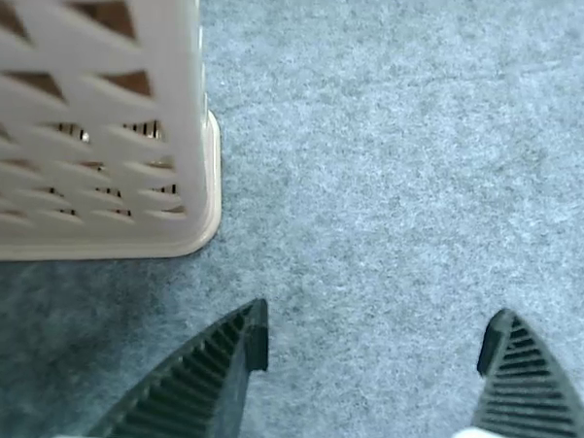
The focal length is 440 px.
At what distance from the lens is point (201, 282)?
0.166 metres

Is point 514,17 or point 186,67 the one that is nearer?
point 186,67

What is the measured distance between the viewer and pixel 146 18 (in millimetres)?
70

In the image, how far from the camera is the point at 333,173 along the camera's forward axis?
192 mm

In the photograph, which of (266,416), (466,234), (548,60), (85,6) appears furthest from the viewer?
(548,60)

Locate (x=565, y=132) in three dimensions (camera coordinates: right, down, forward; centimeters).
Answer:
(13.8, -4.4, 21.9)

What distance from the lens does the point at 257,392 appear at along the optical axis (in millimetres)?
154

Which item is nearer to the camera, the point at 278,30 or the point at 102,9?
the point at 102,9

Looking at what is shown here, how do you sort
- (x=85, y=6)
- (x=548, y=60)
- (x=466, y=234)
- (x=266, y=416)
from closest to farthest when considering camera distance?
(x=85, y=6) → (x=266, y=416) → (x=466, y=234) → (x=548, y=60)

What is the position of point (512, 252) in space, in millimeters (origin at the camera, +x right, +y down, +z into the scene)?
(96, 15, 189)

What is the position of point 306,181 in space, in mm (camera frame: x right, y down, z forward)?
(6, -16, 188)

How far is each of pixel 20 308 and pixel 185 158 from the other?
9.2 centimetres

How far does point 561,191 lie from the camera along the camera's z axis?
205mm

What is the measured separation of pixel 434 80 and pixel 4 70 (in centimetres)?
19.4

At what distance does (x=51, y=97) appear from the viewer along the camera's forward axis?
0.274 ft

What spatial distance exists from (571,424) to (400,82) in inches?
6.87

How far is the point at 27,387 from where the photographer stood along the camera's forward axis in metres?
0.145

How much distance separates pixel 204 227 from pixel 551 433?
0.406 feet

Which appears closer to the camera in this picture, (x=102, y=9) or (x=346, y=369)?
(x=102, y=9)

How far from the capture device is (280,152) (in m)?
0.192

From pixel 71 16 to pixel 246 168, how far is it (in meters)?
0.121

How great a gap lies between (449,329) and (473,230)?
4.6 centimetres

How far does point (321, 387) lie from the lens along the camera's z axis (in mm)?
158
